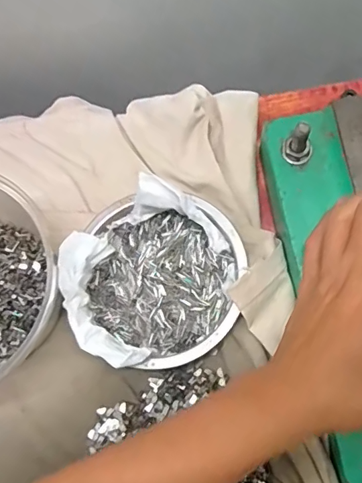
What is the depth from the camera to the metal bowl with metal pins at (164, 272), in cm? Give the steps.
Edge pixels: (152, 173), (152, 370)
True size parallel to the image plane ≈ 13.6 cm
Size in pixels = 370 - 173 = 197 px
Focal length ≈ 470 px
Depth = focal length · true size / size in pixels = 470 · 13.6 / 197 = 32.4 cm
